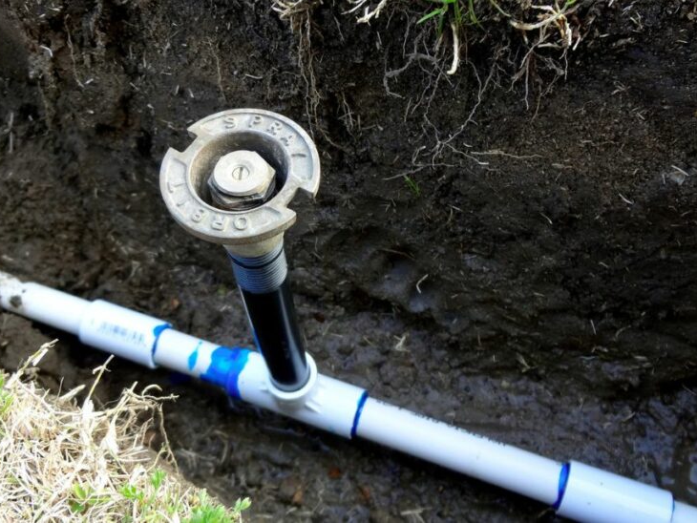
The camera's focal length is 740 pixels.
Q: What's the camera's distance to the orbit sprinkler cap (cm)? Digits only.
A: 29.2
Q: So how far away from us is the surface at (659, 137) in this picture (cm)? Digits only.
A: 36.2
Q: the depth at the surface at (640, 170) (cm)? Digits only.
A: 37.5
